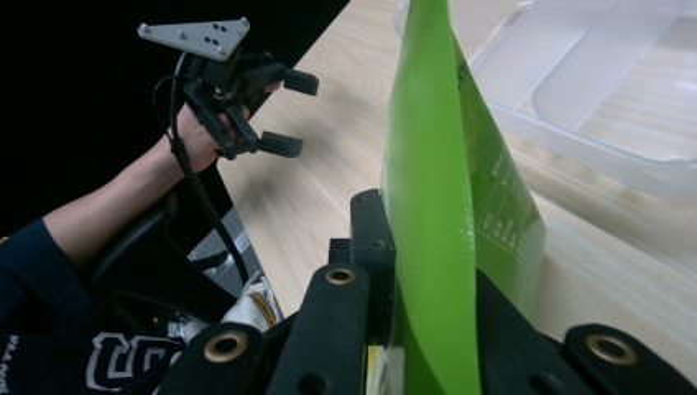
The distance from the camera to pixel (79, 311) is 428 mm.
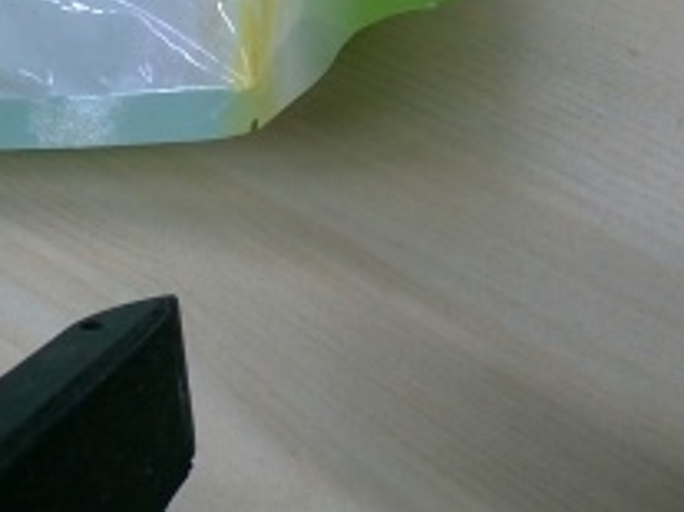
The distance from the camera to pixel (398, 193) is 152 mm.
